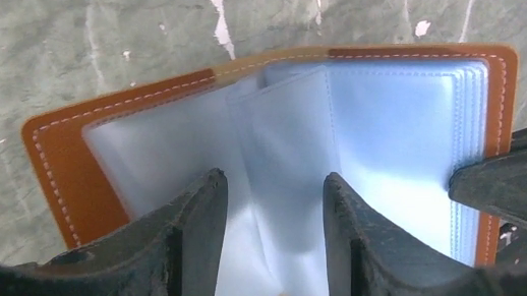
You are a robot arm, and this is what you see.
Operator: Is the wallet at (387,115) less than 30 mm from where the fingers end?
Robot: no
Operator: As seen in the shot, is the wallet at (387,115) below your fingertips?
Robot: no
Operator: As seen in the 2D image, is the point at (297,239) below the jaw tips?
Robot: yes
